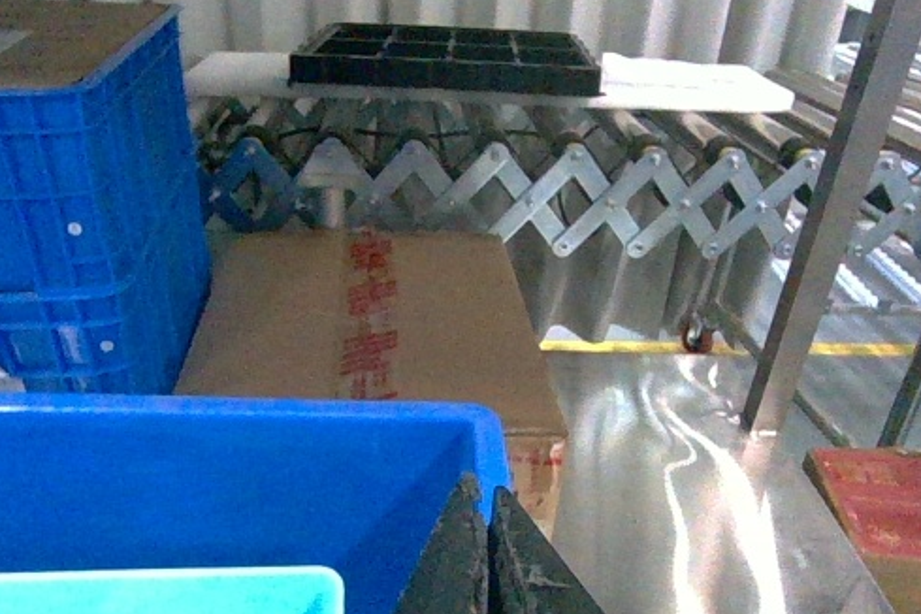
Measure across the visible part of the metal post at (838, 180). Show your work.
Actual span ≈ 5.0 cm
Endpoints: (821, 174), (865, 189)
Span in the image = √((865 − 821)² + (189 − 174)²) = 46 px
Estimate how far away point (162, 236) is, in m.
0.74
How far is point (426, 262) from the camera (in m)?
0.98
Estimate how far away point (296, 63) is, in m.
1.14
